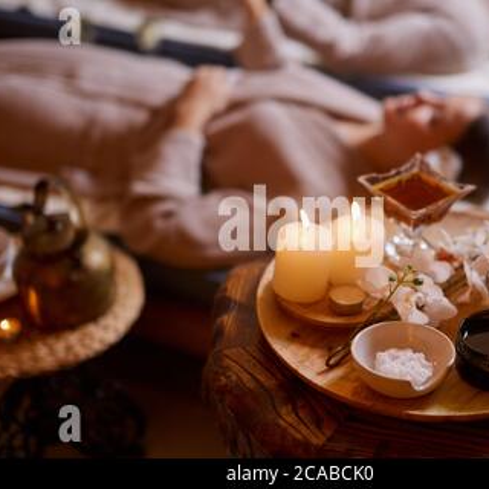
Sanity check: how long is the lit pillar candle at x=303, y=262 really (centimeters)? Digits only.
9

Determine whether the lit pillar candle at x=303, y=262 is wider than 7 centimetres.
no

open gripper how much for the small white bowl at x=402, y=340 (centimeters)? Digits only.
10

